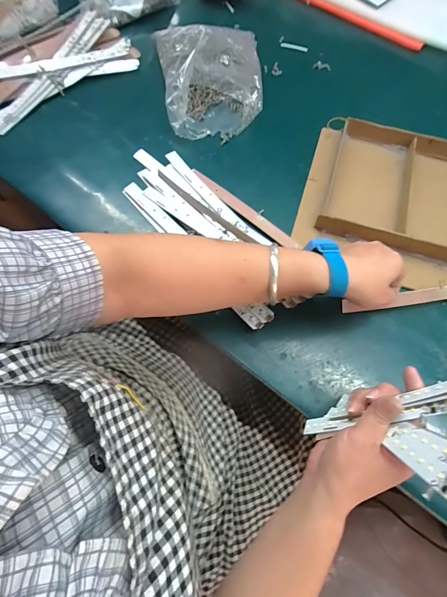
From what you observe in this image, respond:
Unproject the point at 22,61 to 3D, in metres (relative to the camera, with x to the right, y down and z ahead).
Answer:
(-0.337, -0.410, 0.568)

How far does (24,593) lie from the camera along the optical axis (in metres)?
0.158

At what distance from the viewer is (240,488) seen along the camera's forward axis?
0.434 metres

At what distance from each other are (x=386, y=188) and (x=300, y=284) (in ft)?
0.986

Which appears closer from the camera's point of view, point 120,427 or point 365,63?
point 120,427

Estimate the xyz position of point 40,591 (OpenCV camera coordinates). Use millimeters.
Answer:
(-79, 129, 162)

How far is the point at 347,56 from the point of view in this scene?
58.7 centimetres

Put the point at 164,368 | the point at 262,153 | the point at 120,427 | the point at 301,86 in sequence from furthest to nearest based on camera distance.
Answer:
the point at 301,86 > the point at 262,153 > the point at 164,368 > the point at 120,427

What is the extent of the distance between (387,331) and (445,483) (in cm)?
20.9

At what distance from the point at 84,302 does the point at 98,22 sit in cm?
60.4

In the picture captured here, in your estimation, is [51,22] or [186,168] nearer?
[186,168]

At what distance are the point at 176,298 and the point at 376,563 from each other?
587mm

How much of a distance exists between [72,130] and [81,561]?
0.569 m

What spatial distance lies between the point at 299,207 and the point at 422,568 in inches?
25.83

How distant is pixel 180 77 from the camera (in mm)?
488

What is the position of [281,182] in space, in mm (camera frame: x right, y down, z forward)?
(95, -183, 481)

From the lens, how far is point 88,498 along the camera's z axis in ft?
0.675

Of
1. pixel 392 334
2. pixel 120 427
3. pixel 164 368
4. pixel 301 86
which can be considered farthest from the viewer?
pixel 301 86

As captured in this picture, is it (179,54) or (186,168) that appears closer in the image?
(186,168)

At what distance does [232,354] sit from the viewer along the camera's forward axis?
394 millimetres

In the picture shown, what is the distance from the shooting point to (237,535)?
1.377 ft

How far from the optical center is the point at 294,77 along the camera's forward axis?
582mm

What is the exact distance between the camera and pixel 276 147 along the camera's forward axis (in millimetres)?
509
